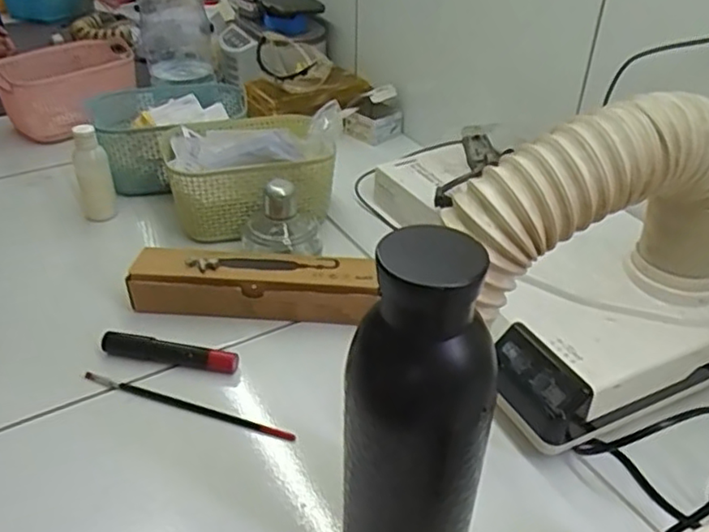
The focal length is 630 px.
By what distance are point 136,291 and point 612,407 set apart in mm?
372

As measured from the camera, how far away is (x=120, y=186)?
68.5 cm

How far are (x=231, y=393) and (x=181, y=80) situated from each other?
47.6cm

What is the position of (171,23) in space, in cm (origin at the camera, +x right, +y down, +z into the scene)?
(-27.2, -36.2, 94.0)

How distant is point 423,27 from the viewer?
913mm

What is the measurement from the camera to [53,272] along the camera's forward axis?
23.59 inches

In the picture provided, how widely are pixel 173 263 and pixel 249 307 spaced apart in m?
0.075

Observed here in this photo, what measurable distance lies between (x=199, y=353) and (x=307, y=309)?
0.099m

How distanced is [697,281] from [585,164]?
162 mm

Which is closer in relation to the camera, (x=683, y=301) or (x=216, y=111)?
(x=683, y=301)

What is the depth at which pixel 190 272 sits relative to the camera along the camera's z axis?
525mm

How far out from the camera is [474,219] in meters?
0.336

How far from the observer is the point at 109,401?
1.520 feet

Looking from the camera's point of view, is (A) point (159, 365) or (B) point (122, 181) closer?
(A) point (159, 365)

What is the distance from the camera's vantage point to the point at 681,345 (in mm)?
420

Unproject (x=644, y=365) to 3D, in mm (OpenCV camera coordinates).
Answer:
(187, 64, 407)

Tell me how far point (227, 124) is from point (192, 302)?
0.224 metres

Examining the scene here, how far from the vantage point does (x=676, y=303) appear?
44.5cm

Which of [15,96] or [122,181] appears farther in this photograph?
[15,96]

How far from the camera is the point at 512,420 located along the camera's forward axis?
16.30 inches

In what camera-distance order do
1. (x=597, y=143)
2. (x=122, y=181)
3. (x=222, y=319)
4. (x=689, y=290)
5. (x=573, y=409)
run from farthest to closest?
(x=122, y=181), (x=222, y=319), (x=689, y=290), (x=573, y=409), (x=597, y=143)

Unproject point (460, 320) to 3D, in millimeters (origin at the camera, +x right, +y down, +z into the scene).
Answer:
(44, 23, 261)

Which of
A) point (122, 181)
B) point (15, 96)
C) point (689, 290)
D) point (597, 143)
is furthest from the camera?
point (15, 96)
